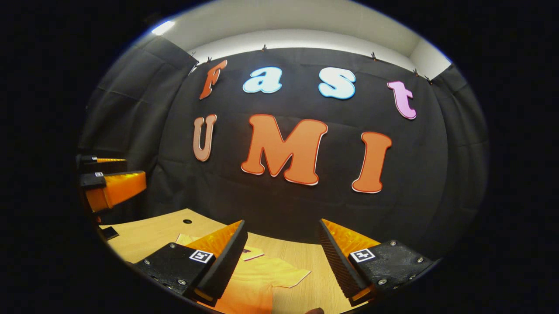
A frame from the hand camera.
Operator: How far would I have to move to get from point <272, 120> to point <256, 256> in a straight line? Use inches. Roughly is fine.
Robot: 26 in
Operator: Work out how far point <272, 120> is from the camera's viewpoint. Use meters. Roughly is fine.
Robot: 0.57 m
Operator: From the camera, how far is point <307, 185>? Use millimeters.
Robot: 552 mm
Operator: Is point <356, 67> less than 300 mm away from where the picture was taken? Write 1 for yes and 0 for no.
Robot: 0
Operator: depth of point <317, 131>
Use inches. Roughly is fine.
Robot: 21 in
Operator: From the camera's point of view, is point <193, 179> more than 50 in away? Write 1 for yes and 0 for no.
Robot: 0
